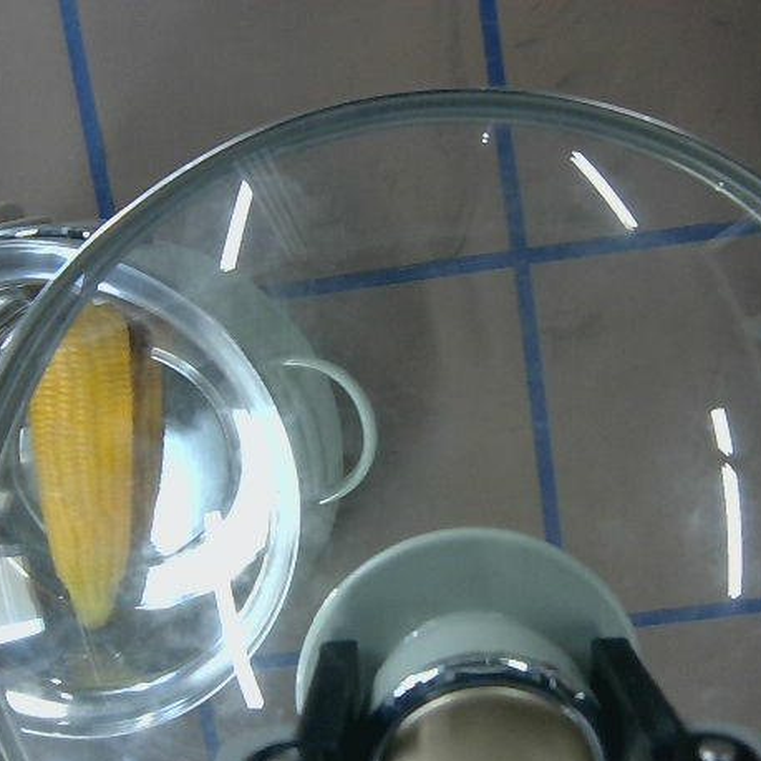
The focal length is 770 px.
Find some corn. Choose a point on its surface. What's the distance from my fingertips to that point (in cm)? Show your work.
Where the fingertips would meet: at (474, 680), depth ≈ 16.0 cm
Corn: at (83, 407), depth ≈ 35.9 cm
Forward = object depth - fingertip depth = 35.9 - 16.0 = 19.9 cm
Right of the fingertips ≈ -17.0 cm
Down from the fingertips ≈ -5.3 cm
Distance = √(forward² + right² + down²) = √(19.9² + (-17.0)² + (-5.3)²) = 26.7 cm
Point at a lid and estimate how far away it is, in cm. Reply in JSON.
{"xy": [617, 357], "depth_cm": 46.4}
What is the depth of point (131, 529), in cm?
36.7
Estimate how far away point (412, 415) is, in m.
0.474
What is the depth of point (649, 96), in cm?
44.2
